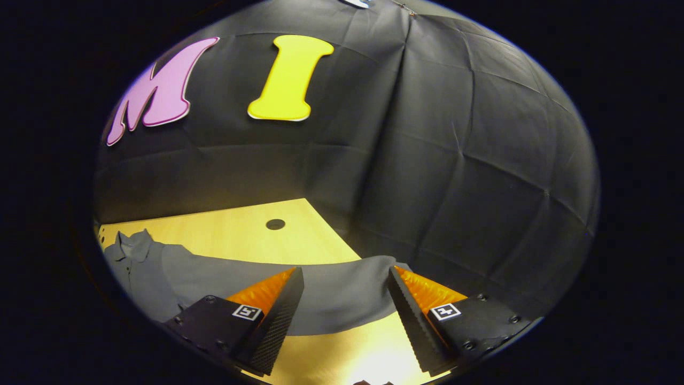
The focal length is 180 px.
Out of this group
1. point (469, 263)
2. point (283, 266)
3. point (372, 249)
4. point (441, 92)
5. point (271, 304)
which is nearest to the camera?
point (271, 304)

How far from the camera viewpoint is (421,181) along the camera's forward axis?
527 mm

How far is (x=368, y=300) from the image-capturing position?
0.791 ft

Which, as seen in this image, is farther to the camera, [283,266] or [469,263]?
[469,263]

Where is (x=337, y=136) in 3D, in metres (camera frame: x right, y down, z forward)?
(-0.019, -0.229, 0.536)

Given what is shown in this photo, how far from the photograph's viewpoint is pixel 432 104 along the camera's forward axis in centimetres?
42.9

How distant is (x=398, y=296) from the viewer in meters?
0.099

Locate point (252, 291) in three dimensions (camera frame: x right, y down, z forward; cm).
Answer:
(-6.4, 7.5, 9.1)

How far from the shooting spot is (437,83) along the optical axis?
1.284 feet

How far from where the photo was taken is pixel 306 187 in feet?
1.961

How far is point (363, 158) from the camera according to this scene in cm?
61.0

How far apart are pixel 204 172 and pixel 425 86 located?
0.762m

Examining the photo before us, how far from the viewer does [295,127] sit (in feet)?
1.462

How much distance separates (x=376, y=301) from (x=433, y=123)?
0.572 meters

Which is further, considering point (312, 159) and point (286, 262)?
point (312, 159)

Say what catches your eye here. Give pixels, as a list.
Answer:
- collar (131, 240)

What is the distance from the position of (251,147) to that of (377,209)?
0.489 meters

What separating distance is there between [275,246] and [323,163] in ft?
1.129
